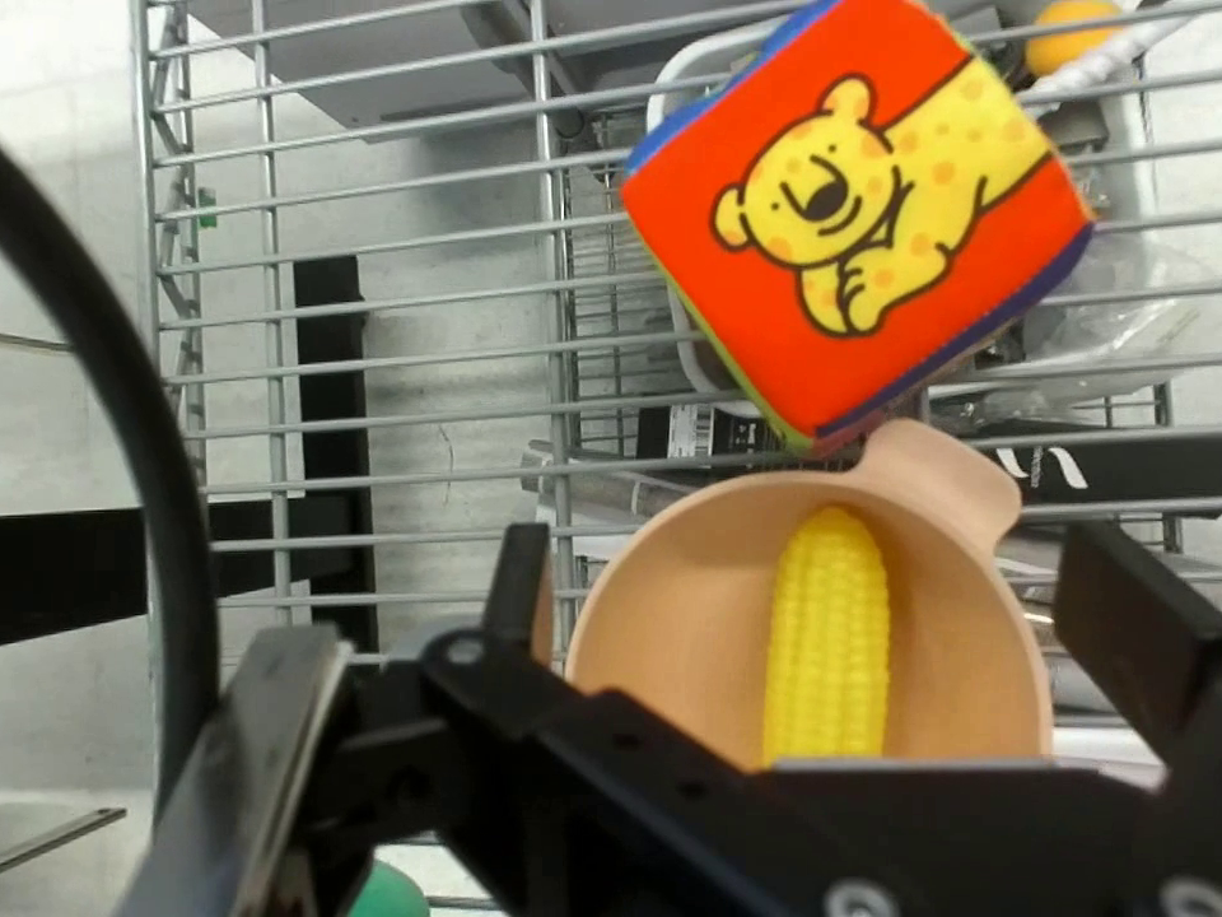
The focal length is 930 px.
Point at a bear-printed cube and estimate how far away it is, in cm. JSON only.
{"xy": [849, 217], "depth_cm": 20.7}
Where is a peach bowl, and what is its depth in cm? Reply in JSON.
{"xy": [675, 605], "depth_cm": 27.4}
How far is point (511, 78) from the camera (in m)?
0.860
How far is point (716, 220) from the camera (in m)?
0.213
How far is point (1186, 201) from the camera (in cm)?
88.3
